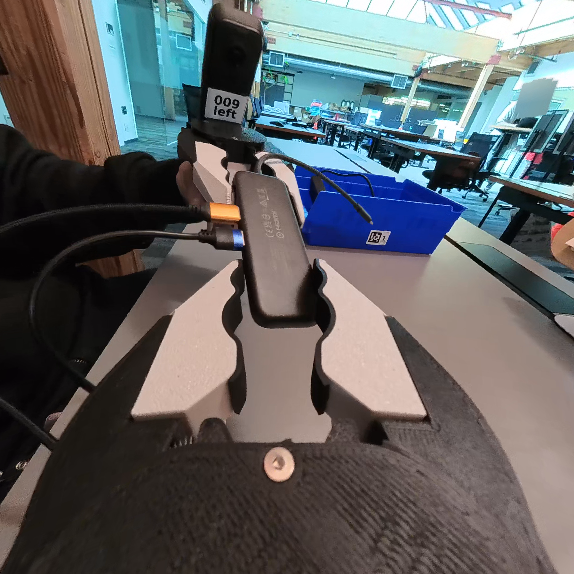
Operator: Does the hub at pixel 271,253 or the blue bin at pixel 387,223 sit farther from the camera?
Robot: blue bin
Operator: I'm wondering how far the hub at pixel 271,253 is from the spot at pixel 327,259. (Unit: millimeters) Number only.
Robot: 316
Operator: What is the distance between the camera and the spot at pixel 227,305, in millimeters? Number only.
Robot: 97
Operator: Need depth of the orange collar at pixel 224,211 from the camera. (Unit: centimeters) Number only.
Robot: 15.2
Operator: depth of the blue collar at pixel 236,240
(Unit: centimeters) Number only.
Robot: 14.5
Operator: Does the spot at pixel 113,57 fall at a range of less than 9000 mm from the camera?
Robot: Yes.
